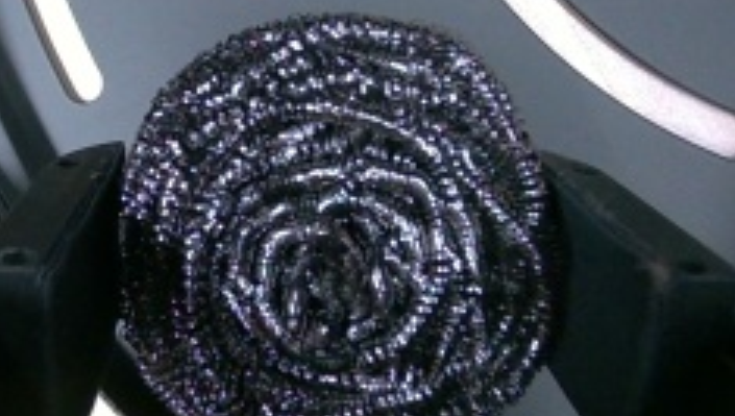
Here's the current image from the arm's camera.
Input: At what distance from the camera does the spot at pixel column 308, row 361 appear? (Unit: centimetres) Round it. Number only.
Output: 7
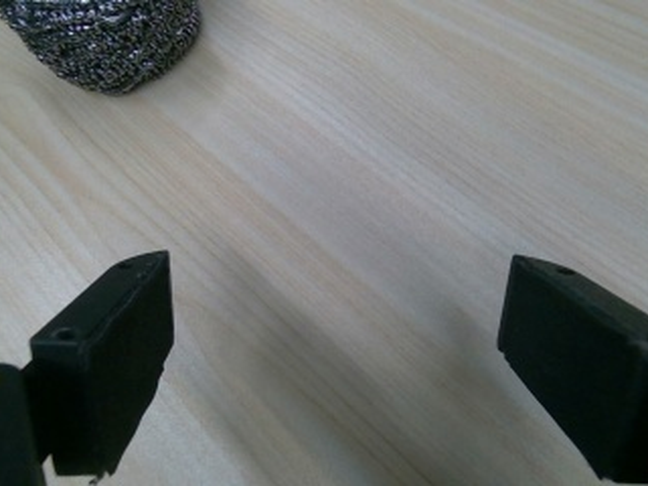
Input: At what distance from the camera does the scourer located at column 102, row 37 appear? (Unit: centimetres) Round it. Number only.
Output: 12
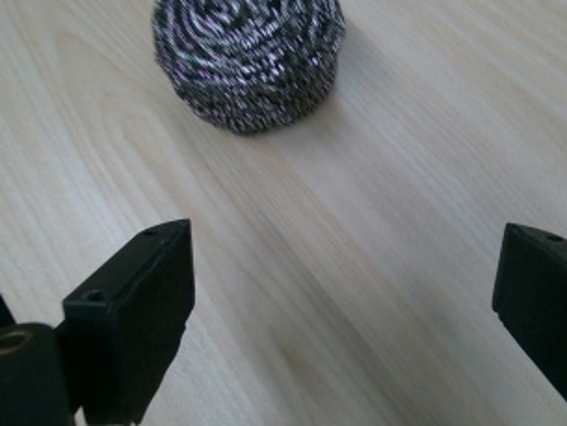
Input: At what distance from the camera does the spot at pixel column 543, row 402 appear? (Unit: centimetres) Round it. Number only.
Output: 12
